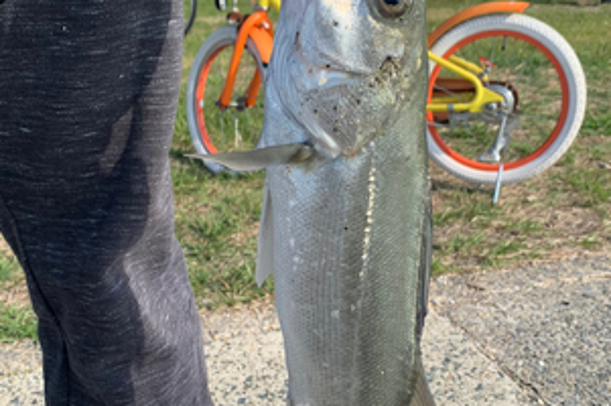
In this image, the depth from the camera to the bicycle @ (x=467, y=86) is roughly 3.70 meters.
